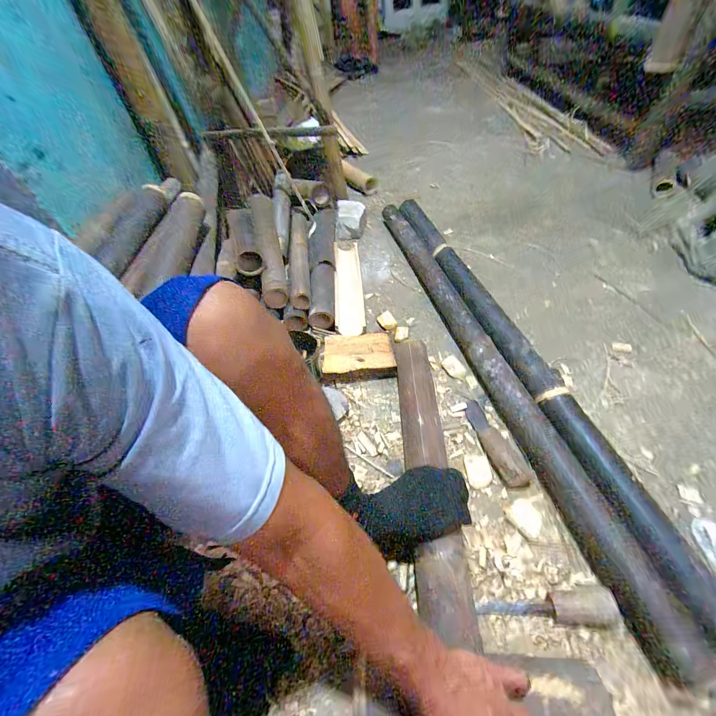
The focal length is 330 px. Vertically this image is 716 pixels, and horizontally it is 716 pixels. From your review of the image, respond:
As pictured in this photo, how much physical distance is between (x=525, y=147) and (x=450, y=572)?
56.89 inches

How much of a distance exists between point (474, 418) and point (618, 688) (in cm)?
40.7

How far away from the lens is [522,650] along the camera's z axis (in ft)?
1.495

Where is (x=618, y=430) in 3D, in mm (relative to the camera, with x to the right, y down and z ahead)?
(509, 142, 638)

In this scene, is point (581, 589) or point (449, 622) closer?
point (449, 622)

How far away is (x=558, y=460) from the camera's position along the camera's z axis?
22.75 inches

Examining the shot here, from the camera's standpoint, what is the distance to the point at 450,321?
810 mm

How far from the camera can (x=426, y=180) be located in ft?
4.392

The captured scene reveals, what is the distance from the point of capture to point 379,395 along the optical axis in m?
0.730

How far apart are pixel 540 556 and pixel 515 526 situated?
0.171 feet

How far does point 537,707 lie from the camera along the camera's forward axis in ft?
1.260

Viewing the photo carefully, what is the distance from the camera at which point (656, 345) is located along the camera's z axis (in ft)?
2.459

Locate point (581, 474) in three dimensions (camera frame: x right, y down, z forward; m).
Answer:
(0.384, 0.199, 0.560)

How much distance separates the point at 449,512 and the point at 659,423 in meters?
0.490

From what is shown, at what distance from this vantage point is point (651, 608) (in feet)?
1.477

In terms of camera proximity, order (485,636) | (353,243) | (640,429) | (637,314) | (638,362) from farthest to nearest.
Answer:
(353,243), (637,314), (638,362), (640,429), (485,636)

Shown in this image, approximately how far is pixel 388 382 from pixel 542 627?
47.6 cm

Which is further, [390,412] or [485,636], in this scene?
[390,412]

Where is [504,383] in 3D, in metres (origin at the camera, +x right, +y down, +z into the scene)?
(0.294, 0.052, 0.655)

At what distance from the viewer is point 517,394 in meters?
0.635

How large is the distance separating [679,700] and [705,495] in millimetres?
303

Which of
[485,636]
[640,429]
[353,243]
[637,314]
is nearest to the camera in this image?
[485,636]
